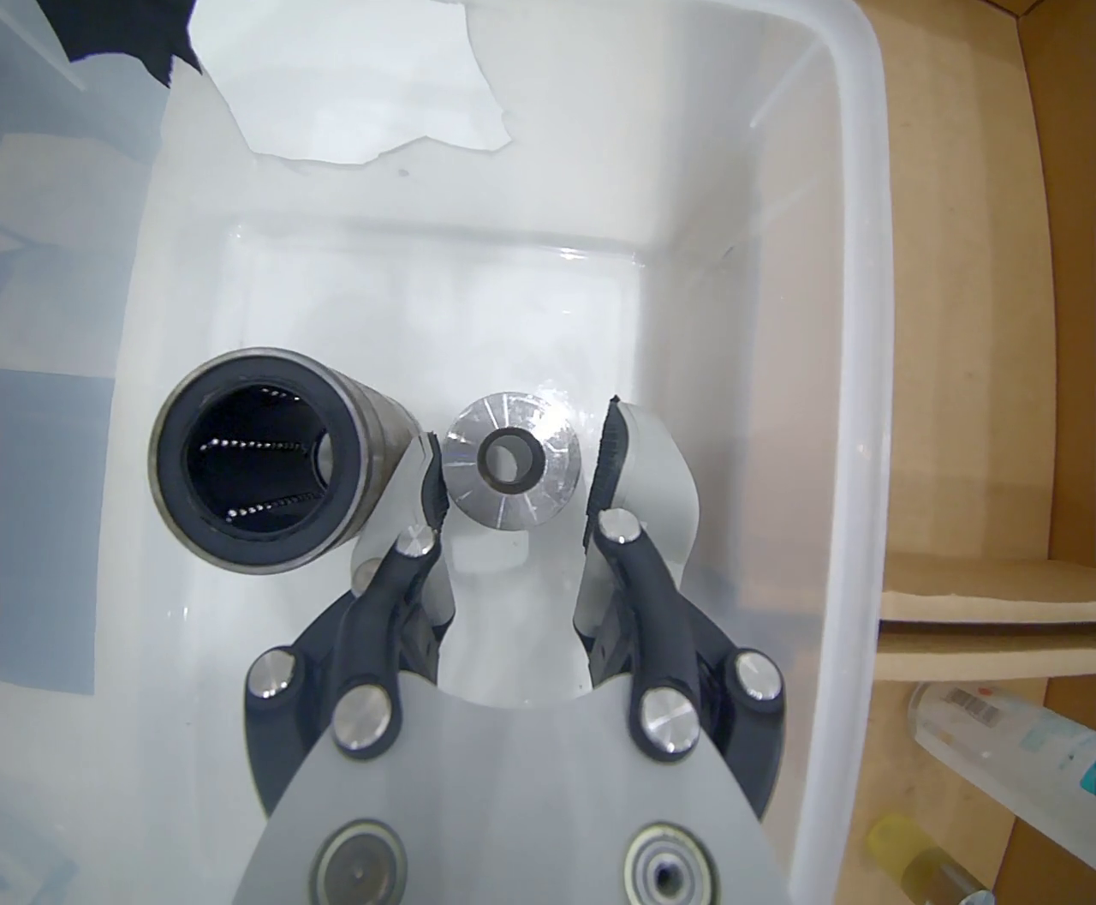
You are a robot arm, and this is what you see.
the cylinder at (271, 457)_width: 5.4 cm
the cylinder at (271, 457) depth: 12.2 cm
